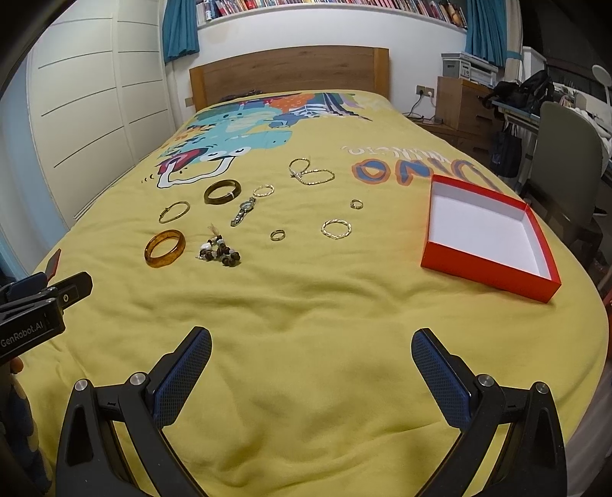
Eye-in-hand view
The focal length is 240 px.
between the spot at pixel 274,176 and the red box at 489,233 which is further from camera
the spot at pixel 274,176
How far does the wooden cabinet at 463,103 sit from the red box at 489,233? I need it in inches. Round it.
63 inches
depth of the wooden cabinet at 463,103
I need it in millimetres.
1138 millimetres
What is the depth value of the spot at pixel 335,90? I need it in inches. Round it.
49 inches
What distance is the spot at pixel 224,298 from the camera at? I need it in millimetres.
245 millimetres
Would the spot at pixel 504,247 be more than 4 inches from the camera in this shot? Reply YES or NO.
YES
